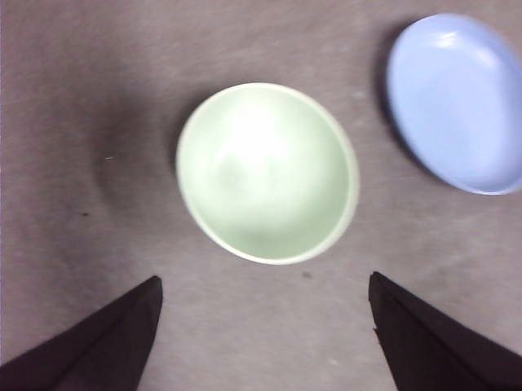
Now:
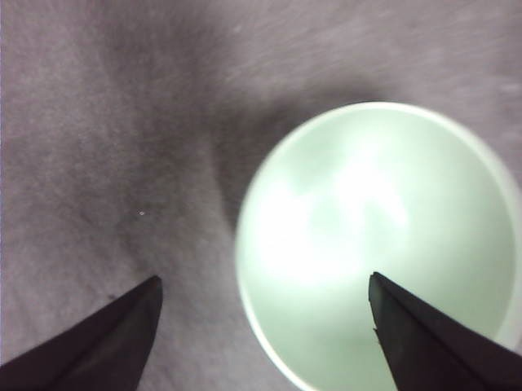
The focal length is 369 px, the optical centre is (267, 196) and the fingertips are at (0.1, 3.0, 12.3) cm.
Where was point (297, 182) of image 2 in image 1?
[214, 138]
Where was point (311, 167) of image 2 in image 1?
[222, 128]
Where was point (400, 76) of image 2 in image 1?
[287, 82]
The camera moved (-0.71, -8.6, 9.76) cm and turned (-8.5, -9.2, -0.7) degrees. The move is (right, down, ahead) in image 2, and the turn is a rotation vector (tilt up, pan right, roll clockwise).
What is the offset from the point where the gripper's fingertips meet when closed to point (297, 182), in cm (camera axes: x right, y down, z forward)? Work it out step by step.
Match in image 1: (214, 138)
Lens distortion: small
Without the rotation = (214, 138) rotated by (8.5, 9.2, 0.7) degrees = (274, 81)
Shift in y = 81 − 182 = -101 px
Pixels from centre = 81 − 196 = -115 px
Depth = (focal length × move down − pixels from centre × move ahead) / shift = (369 × (-8.6) − (-115) × 9.76) / (-101) = (-3173.4 − (-1122.4)) / (-101) = -2051 / (-101) = 20.3 cm
Right of the camera = (x − centre x) × depth / focal length = (297 − 267) × 20.3 / 369 = 1.7 cm
Down from the camera = (y − centre y) × depth / focal length = (182 − 196) × 20.3 / 369 = -0.8 cm
From the fingertips = (right, down, depth) − fingertips = (1.7, -0.8, 20.3) − (0.1, 3.0, 12.3) = (1.6, -3.8, 8.0) cm
Is that point where the fingertips would close? no
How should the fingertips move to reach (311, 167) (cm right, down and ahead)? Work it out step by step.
Match in image 1: (222, 128)
Lens distortion: small
Without the rotation = (222, 128) rotated by (8.5, 9.2, 0.7) degrees = (282, 70)
Shift in y = 70 − 167 = -97 px
Pixels from centre = 70 − 196 = -126 px
Depth = (focal length × move down − pixels from centre × move ahead) / shift = (369 × (-8.6) − (-126) × 9.76) / (-97) = (-3173.4 − (-1229.76)) / (-97) = -1943.64 / (-97) = 20.0 cm
Right of the camera = (x − centre x) × depth / focal length = (311 − 267) × 20.0 / 369 = 2.4 cm
Down from the camera = (y − centre y) × depth / focal length = (167 − 196) × 20.0 / 369 = -1.6 cm
From the fingertips = (right, down, depth) − fingertips = (2.4, -1.6, 20.0) − (0.1, 3.0, 12.3) = (2.3, -4.6, 7.7) cm
Is that point where the fingertips would close? no
